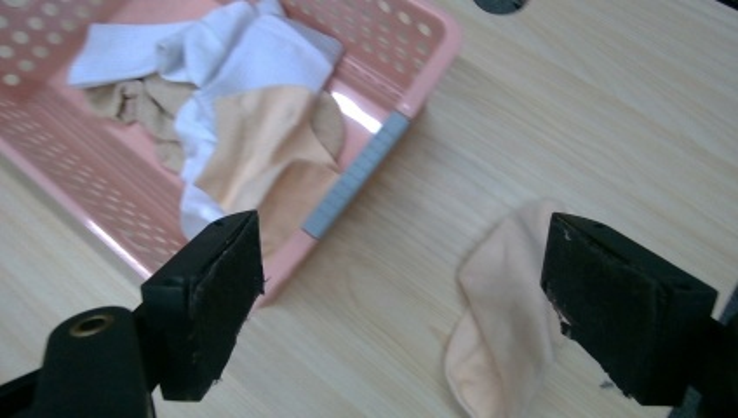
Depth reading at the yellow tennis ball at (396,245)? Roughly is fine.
I can't tell, because I don't see any yellow tennis ball.
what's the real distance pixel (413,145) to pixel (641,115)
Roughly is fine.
Around 17 cm
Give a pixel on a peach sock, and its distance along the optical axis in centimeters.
(505,328), 25 cm
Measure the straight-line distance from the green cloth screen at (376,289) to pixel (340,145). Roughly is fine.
I can't see the green cloth screen here.
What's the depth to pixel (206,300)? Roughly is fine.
Around 7 cm
